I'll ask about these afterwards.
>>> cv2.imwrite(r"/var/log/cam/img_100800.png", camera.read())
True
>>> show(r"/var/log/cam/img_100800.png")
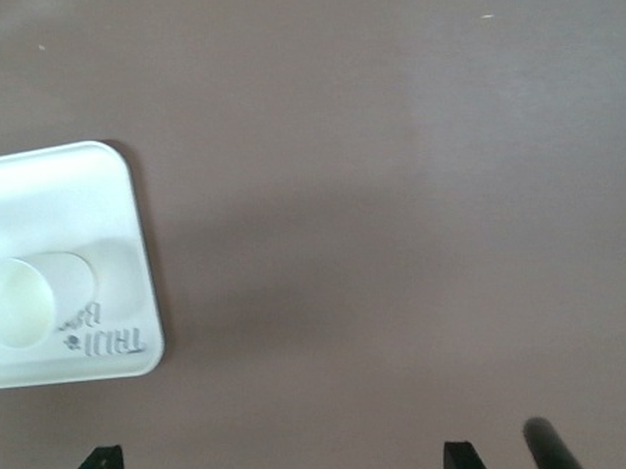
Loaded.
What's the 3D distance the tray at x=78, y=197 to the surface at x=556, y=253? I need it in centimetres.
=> Measured point to point, the tray at x=78, y=197 and the surface at x=556, y=253 are 42.3 cm apart.
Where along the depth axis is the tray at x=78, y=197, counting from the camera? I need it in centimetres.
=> The camera is separated from the tray at x=78, y=197 by 49.7 cm.
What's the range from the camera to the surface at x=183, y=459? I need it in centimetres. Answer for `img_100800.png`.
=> From the lens, the surface at x=183, y=459 is about 52.3 cm away.
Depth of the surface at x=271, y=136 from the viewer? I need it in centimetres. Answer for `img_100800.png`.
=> The distance between the lens and the surface at x=271, y=136 is 46.6 cm.
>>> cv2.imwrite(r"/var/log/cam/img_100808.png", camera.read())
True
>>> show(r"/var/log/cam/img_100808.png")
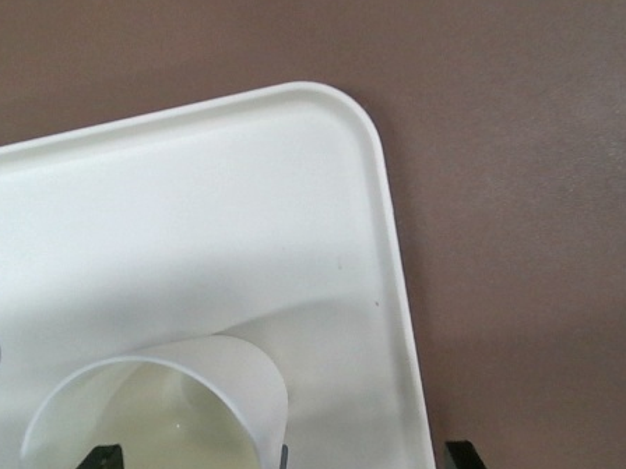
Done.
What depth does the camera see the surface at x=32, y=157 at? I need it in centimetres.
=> The depth of the surface at x=32, y=157 is 24.2 cm.
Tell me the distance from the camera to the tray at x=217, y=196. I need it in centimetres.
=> The depth at the tray at x=217, y=196 is 23.3 cm.
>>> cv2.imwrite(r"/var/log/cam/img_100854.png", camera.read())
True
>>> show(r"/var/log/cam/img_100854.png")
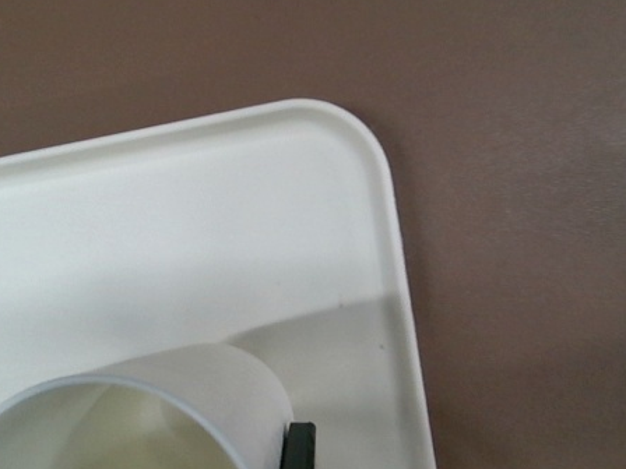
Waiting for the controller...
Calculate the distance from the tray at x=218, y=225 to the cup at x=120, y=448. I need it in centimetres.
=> Between the tray at x=218, y=225 and the cup at x=120, y=448, the distance is 8.8 cm.
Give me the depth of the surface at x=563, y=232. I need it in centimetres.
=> The surface at x=563, y=232 is at a depth of 19.3 cm.
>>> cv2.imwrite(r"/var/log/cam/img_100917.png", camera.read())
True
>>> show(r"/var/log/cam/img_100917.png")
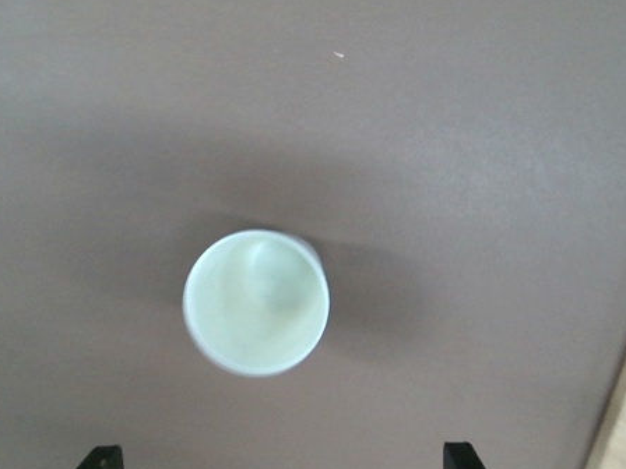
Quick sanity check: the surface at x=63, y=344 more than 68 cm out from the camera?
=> No.
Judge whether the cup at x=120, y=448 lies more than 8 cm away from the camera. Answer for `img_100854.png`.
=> Yes.
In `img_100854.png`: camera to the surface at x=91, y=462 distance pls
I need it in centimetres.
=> As far as I can tell, the surface at x=91, y=462 is 17.8 cm from the camera.
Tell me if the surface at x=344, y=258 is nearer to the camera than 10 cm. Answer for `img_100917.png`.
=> No.
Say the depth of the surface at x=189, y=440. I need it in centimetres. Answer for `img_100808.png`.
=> The camera is separated from the surface at x=189, y=440 by 23.2 cm.
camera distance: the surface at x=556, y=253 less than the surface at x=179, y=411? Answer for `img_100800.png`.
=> Yes.
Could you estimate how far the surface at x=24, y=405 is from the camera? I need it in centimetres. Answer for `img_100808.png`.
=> As far as I can tell, the surface at x=24, y=405 is 24.7 cm from the camera.
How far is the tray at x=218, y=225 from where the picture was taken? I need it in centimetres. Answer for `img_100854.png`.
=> Measured from the camera, the tray at x=218, y=225 is 20.8 cm away.
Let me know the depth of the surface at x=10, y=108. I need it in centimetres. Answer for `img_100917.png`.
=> The surface at x=10, y=108 is at a depth of 35.9 cm.
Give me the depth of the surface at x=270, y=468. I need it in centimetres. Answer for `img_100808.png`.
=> From the lens, the surface at x=270, y=468 is about 16.4 cm away.
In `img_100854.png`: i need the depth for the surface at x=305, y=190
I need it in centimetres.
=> The distance from the camera to the surface at x=305, y=190 is 20.4 cm.
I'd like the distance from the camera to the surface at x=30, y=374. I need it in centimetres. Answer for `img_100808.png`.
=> Relative to the camera, the surface at x=30, y=374 sits at a depth of 24.7 cm.
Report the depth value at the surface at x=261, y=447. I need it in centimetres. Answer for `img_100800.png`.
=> As far as I can tell, the surface at x=261, y=447 is 50.9 cm from the camera.
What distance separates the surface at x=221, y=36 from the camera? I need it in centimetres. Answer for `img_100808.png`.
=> The depth of the surface at x=221, y=36 is 23.3 cm.
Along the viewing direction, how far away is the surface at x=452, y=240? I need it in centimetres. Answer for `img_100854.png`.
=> Looking through the camera, the surface at x=452, y=240 is about 19.8 cm away.
